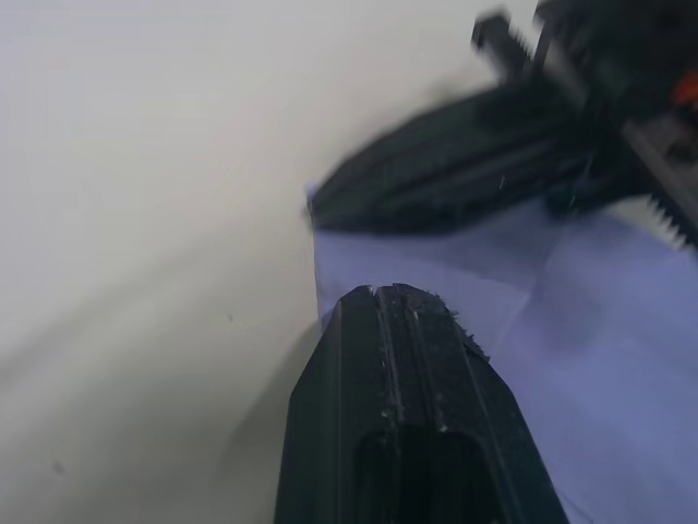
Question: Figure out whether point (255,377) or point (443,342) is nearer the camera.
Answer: point (443,342)

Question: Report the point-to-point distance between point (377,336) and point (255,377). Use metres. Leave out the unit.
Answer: 0.038

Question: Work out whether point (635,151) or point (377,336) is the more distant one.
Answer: point (635,151)

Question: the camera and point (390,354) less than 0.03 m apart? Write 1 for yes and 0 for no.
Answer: 0

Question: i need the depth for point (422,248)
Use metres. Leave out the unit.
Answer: 0.122

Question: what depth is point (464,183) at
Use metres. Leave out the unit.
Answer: 0.107

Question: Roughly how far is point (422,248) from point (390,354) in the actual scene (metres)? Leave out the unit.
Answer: 0.063

